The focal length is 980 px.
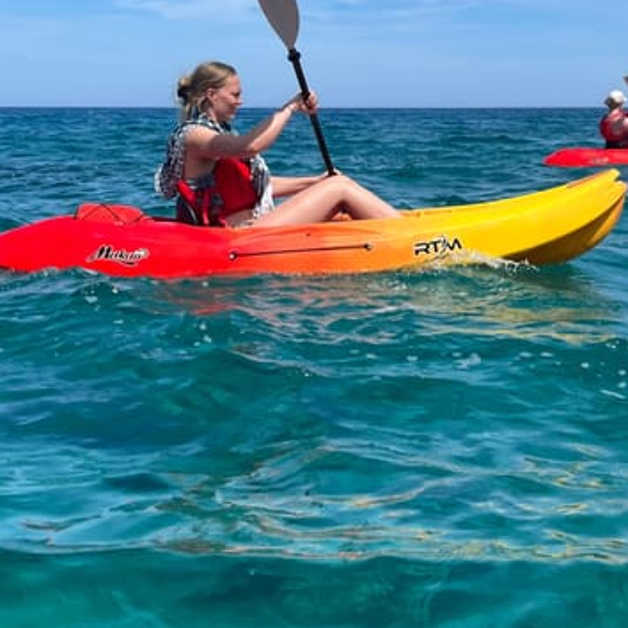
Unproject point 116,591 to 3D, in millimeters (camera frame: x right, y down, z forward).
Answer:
(-572, 806, 2967)

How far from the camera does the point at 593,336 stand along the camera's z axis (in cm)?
565

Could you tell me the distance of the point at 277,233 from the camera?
7.13 m

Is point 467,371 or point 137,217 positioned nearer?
point 467,371

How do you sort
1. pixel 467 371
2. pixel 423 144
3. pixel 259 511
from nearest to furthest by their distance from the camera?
pixel 259 511, pixel 467 371, pixel 423 144

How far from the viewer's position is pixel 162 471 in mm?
3909

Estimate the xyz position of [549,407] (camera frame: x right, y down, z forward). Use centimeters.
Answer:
(109, 43, 451)

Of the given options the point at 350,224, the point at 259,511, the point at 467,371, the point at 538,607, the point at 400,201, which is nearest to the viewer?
the point at 538,607

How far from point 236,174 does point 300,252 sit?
846mm

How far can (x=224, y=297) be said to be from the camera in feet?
21.8

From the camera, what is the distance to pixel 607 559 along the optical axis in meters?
2.99

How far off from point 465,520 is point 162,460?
1332 millimetres

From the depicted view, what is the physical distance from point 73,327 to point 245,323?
106 cm

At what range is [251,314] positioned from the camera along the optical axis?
6198 mm

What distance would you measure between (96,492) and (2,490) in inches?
14.1

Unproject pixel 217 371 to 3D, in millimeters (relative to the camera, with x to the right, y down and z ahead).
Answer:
(-493, 293, 5114)

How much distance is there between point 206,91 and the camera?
6817 millimetres

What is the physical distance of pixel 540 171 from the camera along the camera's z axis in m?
17.7

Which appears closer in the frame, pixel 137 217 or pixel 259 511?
pixel 259 511

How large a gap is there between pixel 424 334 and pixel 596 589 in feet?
9.75

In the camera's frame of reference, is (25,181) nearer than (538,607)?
No

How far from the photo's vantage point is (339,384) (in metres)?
4.88

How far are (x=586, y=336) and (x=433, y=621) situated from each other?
3260mm
